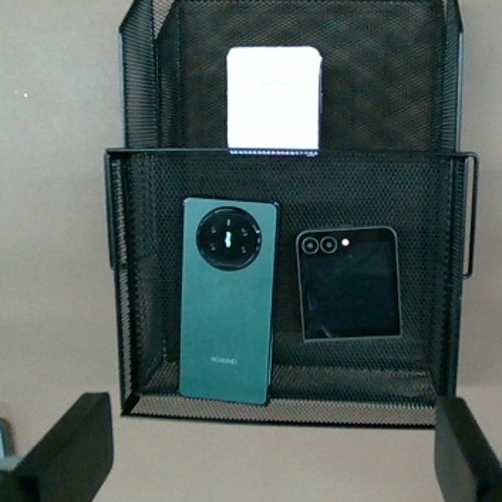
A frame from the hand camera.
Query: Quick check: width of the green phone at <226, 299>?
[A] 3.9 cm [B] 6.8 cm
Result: [B] 6.8 cm
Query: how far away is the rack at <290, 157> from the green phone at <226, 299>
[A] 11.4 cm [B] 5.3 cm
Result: [A] 11.4 cm
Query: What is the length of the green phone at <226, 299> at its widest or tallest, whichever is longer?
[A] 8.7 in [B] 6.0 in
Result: [B] 6.0 in
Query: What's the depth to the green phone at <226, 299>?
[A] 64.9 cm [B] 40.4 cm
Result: [B] 40.4 cm
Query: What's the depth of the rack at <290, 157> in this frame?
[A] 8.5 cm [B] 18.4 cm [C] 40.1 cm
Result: [C] 40.1 cm
